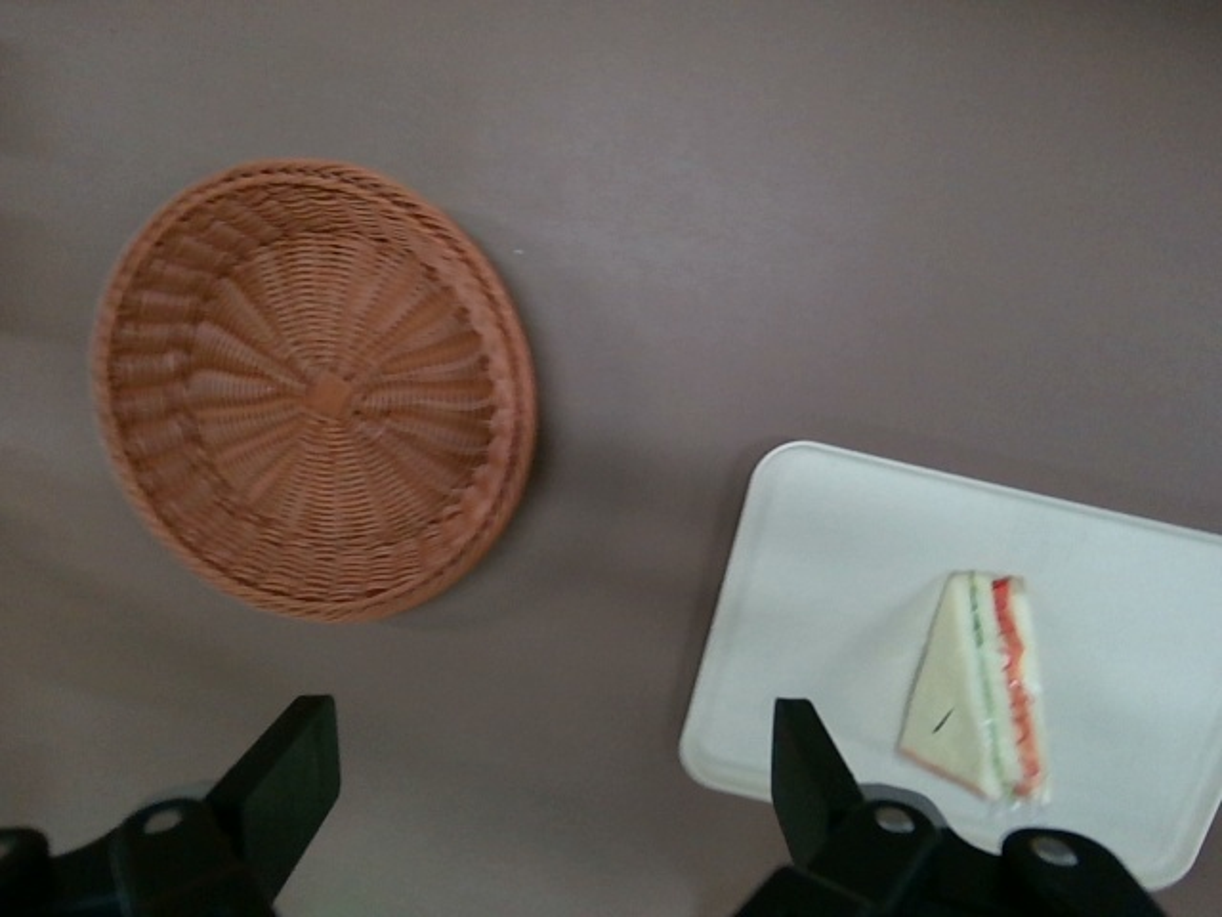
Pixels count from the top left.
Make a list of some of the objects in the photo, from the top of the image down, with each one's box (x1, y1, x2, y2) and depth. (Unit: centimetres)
- brown wicker basket: [94, 160, 537, 621]; 50.7 cm
- white tray: [680, 443, 1222, 888]; 51.5 cm
- sandwich: [899, 571, 1048, 802]; 45.4 cm

